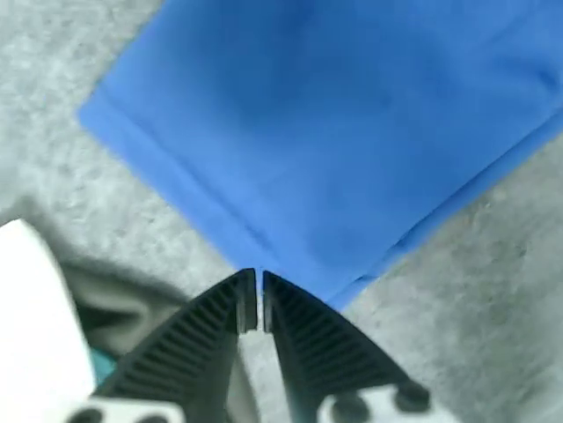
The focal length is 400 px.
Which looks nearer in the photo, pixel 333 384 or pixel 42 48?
pixel 333 384

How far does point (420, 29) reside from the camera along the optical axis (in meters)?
0.164

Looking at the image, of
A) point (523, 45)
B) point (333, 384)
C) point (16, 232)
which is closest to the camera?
point (333, 384)

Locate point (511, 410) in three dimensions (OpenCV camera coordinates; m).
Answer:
(0.127, 0.108, 0.218)

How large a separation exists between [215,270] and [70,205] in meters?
0.078

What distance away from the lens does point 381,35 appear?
0.544ft

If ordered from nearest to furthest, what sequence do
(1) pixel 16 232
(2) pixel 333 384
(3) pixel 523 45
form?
1. (2) pixel 333 384
2. (3) pixel 523 45
3. (1) pixel 16 232

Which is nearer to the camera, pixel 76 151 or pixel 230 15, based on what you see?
pixel 230 15

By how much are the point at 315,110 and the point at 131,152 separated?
88mm

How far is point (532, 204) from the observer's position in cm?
18.3

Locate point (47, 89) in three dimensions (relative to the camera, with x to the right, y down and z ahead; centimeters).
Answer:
(-10.6, -5.6, 18.2)

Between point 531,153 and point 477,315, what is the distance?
0.083 m

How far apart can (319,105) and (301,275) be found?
0.083 meters

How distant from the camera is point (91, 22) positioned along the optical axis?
0.172 meters

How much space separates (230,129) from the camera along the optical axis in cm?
18.2

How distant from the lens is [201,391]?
3.25 inches

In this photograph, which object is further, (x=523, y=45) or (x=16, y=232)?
(x=16, y=232)

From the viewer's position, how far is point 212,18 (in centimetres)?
16.8

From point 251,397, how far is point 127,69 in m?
0.178

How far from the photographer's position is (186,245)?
0.655 ft

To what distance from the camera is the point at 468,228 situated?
189mm

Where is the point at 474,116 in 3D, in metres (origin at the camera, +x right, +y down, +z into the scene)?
(0.085, -0.041, 0.173)

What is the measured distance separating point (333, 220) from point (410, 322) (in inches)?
2.68
